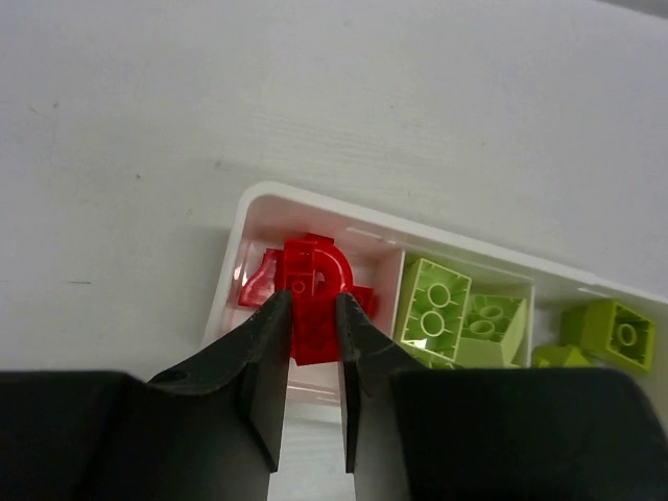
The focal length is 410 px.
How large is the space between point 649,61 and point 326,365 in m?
0.415

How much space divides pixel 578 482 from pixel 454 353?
187 mm

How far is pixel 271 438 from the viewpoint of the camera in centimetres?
12.0

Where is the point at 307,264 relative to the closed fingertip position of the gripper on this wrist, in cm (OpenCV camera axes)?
(-0.9, -1.2, 5.8)

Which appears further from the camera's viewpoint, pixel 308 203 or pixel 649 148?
pixel 649 148

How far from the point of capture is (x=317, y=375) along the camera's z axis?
23.4cm

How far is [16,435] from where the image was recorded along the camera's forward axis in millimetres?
30

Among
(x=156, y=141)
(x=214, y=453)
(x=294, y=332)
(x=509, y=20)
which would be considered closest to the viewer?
(x=214, y=453)

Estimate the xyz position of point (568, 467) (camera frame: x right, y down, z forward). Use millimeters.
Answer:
(17, 15, 29)

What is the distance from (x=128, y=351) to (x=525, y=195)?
285 mm

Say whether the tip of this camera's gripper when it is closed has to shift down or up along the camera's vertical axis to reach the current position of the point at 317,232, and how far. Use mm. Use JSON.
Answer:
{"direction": "up", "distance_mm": 29}

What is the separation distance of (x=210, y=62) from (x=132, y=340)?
0.569ft

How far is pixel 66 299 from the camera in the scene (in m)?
0.208

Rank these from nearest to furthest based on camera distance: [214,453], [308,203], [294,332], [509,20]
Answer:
1. [214,453]
2. [294,332]
3. [308,203]
4. [509,20]

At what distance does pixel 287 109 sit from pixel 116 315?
0.160m

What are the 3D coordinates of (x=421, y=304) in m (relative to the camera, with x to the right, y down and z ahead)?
(0.045, 0.025, 0.216)

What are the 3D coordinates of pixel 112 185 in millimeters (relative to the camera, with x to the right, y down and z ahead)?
(-124, -39, 224)

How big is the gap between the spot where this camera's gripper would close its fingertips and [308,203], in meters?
0.057

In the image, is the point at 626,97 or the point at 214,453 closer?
the point at 214,453

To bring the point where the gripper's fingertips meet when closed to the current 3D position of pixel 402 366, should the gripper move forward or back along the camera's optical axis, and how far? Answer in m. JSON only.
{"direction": "back", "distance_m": 0.067}

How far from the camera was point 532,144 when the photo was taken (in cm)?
31.9

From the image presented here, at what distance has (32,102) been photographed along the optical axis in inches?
8.68

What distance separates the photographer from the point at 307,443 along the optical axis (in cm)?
22.9

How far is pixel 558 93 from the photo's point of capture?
0.338 meters

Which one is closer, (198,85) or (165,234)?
(165,234)

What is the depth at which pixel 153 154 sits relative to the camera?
0.766ft

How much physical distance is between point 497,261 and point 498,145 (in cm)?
13.0
